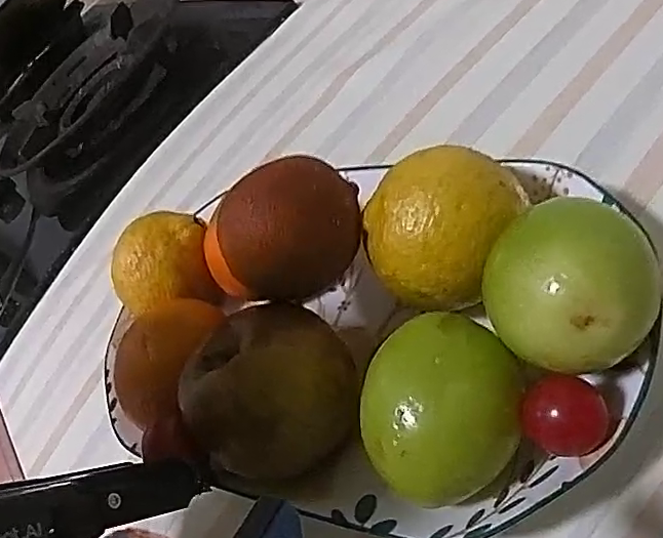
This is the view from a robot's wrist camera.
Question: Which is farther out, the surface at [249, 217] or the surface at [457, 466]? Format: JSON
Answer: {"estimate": "surface at [249, 217]"}

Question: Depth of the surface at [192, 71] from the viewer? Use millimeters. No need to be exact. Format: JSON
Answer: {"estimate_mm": 558}

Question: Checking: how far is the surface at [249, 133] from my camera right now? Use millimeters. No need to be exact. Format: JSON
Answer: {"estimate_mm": 437}

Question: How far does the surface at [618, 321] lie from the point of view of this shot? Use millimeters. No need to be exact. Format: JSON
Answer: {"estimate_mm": 160}

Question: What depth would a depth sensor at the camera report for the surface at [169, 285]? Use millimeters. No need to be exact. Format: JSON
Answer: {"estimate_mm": 298}

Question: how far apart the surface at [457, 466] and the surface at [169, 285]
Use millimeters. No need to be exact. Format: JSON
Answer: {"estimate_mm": 174}

